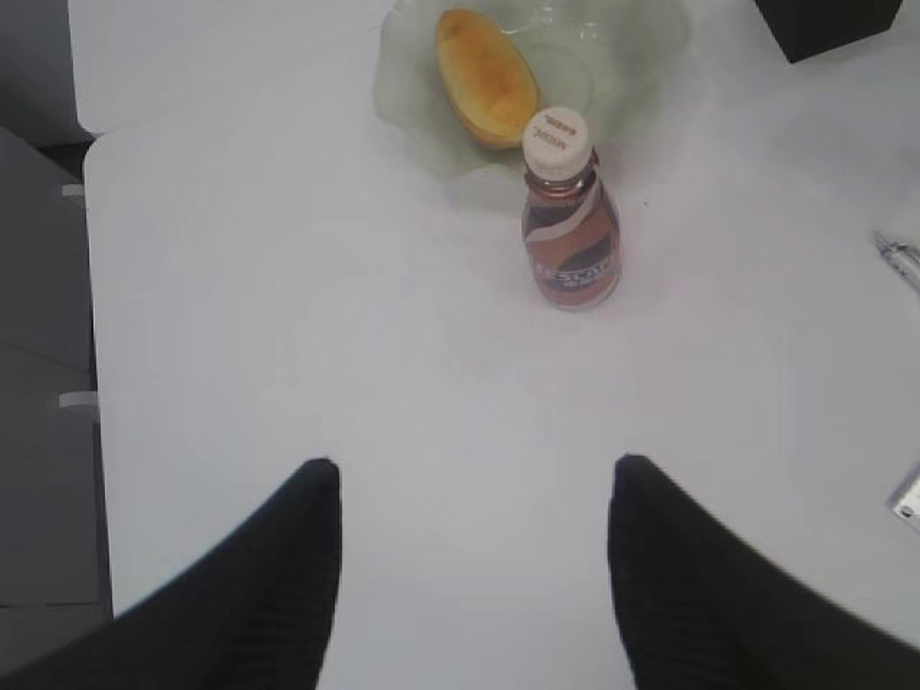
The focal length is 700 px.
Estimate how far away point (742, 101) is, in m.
0.50
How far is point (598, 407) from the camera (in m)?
0.45
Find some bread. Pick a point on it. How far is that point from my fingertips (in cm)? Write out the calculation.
Where the fingertips would meet: at (474, 506), depth ≈ 12.0 cm
Bread: at (490, 82), depth ≈ 47.5 cm
Ahead = object depth - fingertip depth = 47.5 - 12.0 = 35.5 cm
Right of the fingertips ≈ 1.8 cm
Down from the fingertips ≈ -19.1 cm
Total distance = √(ahead² + right² + down²) = √(35.5² + 1.8² + (-19.1)²) = 40.4 cm
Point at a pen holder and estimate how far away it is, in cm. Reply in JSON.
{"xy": [810, 28], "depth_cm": 47.2}
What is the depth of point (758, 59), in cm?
50.8
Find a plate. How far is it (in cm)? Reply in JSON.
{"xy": [598, 56], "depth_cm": 53.5}
